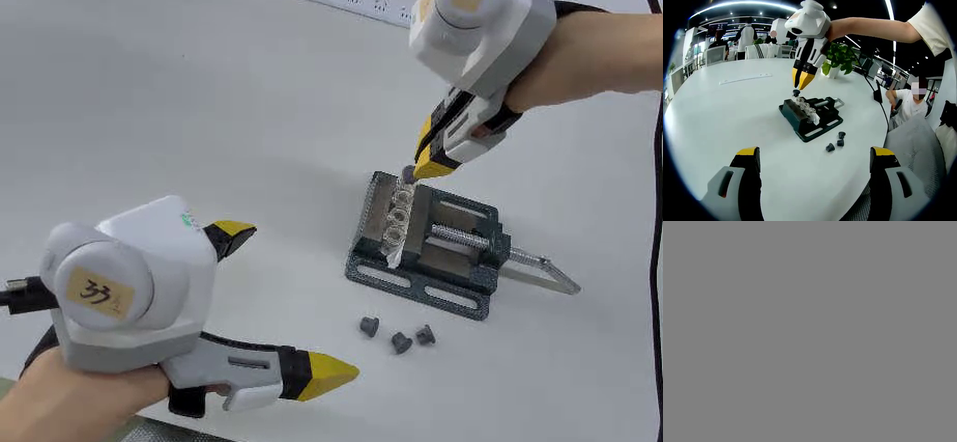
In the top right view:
Query: Give me the range from the camera to the dark rubber stopper near (x=797, y=92). In centimetres, please. Answer in JSON.
Result: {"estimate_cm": 23.8}
Query: How far is it from the dark rubber stopper near (x=797, y=92) over to the potted green plant near (x=839, y=55)? In centimetres, please. Answer in JSON.
Result: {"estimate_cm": 49.5}
Query: Tell me the distance between the camera and the potted green plant near (x=839, y=55). In centimetres, please. Answer in JSON.
Result: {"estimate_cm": 56.1}
Query: Checking: how far is the point at (x=784, y=155) from the point at (x=744, y=143)? In centimetres, please. Answer in JSON.
Result: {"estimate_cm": 8.6}
Query: Let me know whether the point at (x=841, y=128) is farther from the camera than 48 cm. Answer in JSON.
Result: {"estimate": false}
Query: How far away does the point at (x=741, y=154) sit from the point where this was shot? In centimetres, please. Answer in JSON.
Result: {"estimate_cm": 7.0}
Query: Estimate the distance that separates the point at (x=741, y=154) and the point at (x=738, y=61). In centimetres, please. Answer in JSON.
Result: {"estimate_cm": 101.2}
Query: Compute the norm of the vector from the point at (x=841, y=128) to the point at (x=793, y=105). In centimetres, please. Answer in JSON.
Result: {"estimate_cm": 15.0}
